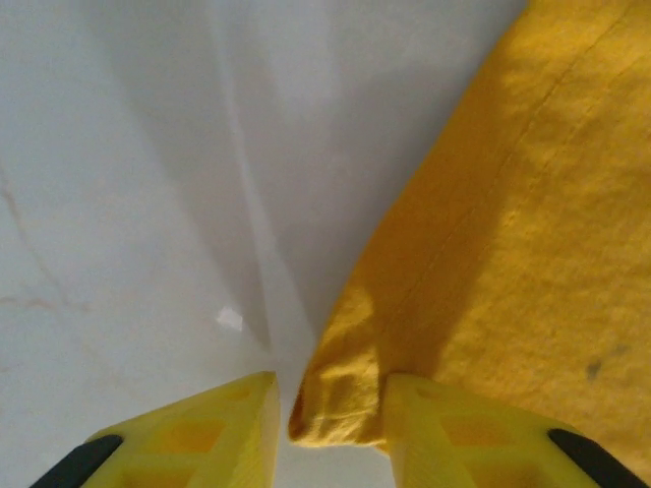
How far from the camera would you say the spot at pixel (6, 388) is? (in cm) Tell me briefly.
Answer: 11.1 cm, roughly.
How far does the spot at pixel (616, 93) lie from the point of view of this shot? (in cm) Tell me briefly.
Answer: Roughly 6.9 cm from the viewpoint.
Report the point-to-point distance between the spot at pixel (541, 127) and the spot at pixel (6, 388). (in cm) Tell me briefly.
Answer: 14.8 cm or so.
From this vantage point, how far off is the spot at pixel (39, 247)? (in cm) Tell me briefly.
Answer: Approximately 9.7 cm.
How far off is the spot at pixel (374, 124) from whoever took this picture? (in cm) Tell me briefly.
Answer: 7.7 cm.
